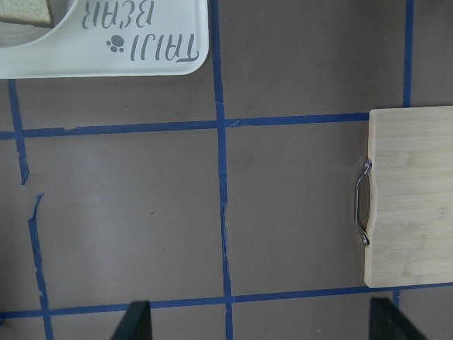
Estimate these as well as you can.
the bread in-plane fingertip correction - 8.7 inches left, then 8.1 inches up
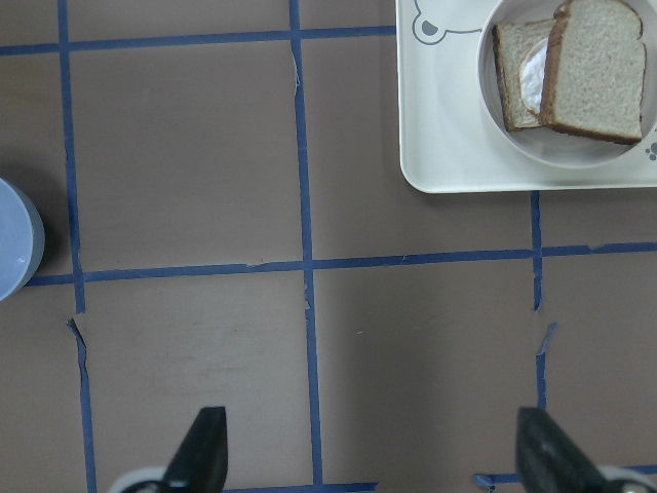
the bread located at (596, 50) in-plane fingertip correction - 9.2 inches right, then 8.2 inches up
